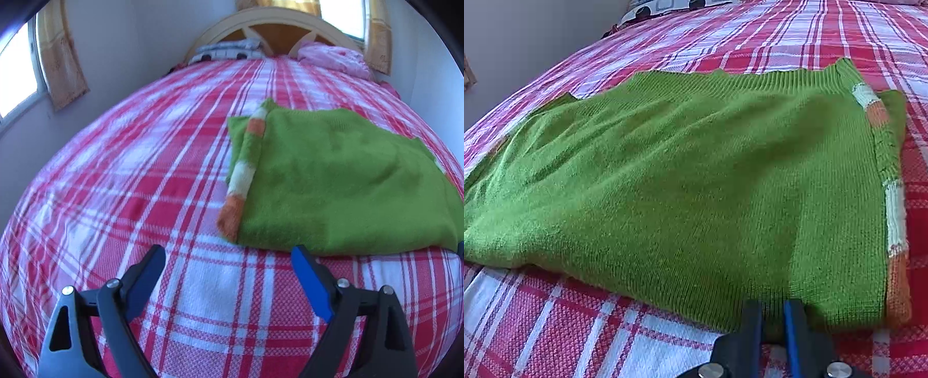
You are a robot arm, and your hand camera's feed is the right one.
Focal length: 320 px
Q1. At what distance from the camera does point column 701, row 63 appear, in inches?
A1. roughly 17.1 in

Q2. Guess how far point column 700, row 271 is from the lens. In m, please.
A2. roughly 0.127 m

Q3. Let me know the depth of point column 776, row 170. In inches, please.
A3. roughly 6.3 in

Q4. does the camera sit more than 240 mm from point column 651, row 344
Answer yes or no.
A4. no

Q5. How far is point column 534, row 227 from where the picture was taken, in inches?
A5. roughly 7.0 in

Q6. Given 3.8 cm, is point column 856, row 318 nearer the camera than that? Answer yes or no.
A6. no

